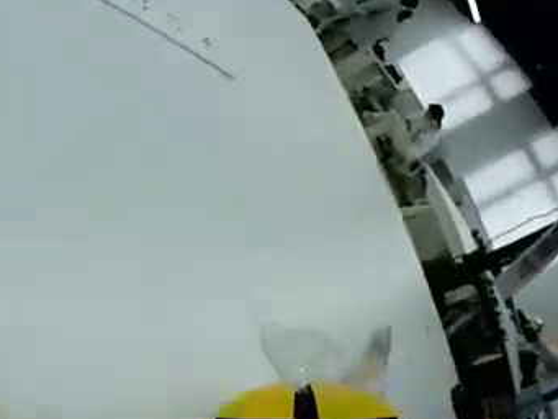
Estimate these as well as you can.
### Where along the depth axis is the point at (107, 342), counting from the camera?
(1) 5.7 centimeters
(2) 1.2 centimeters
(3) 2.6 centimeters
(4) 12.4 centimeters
4

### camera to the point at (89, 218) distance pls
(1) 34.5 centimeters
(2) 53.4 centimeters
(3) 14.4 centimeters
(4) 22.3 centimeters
3

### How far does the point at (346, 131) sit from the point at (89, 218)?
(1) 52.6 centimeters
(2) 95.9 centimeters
1

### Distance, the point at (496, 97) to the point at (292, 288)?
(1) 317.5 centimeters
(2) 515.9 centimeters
2

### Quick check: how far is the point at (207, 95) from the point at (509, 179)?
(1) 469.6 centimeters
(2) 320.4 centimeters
1

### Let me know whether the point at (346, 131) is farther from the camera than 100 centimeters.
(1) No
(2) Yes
1

